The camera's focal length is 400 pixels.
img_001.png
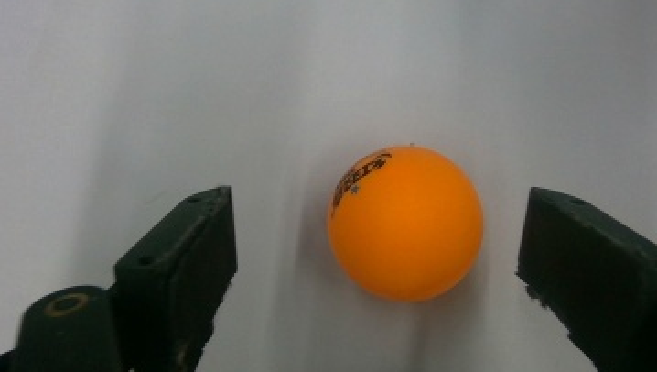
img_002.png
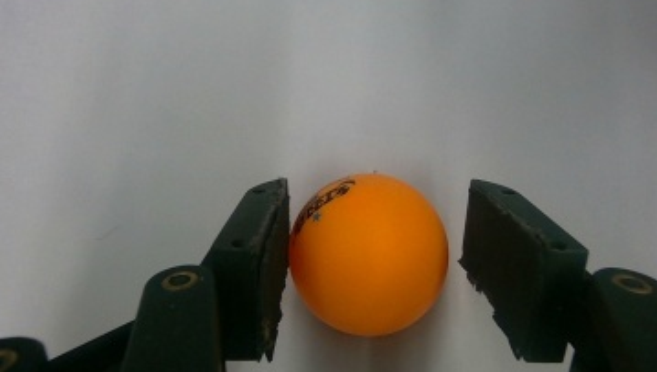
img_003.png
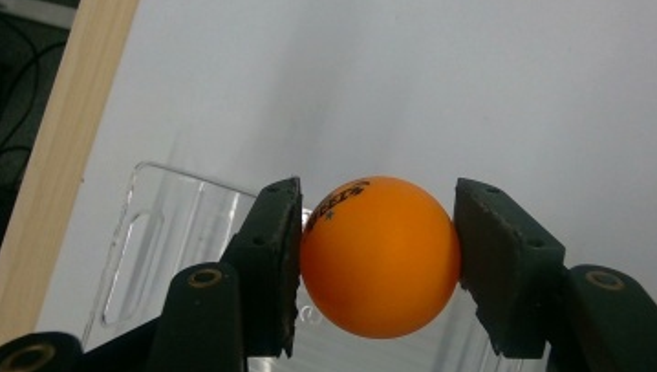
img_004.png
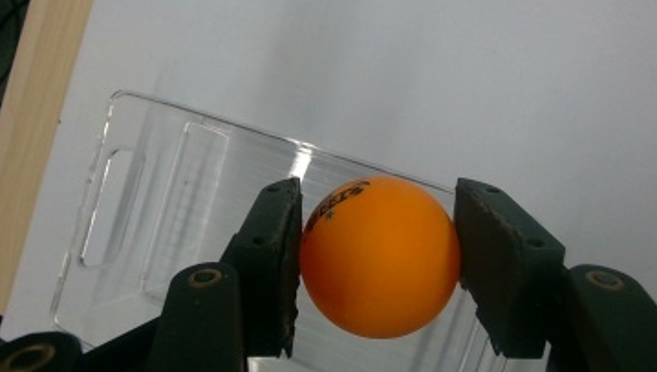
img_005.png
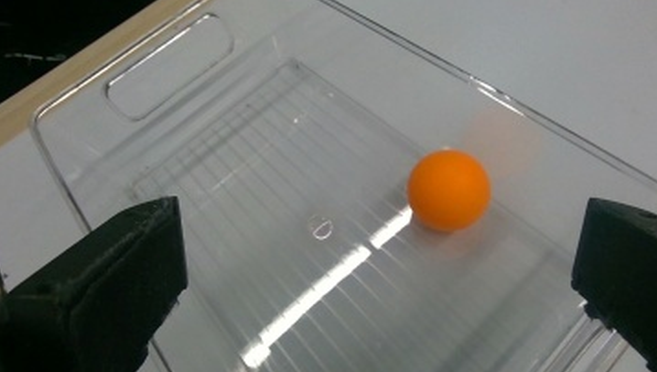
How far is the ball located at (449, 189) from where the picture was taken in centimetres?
18.4 cm.
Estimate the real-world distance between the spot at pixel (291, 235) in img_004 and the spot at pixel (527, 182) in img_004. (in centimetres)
22.1 cm.
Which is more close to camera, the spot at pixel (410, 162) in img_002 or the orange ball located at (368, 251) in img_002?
The orange ball located at (368, 251) in img_002.
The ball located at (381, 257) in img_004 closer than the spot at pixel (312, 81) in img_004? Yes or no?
Yes.
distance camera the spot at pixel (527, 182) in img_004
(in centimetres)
25.5 cm.
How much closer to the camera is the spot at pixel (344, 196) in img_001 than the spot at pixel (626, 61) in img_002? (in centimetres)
3.7 cm.
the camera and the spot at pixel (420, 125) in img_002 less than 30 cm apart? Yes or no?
Yes.
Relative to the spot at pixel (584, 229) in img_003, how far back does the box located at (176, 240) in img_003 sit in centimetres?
8.7 cm.
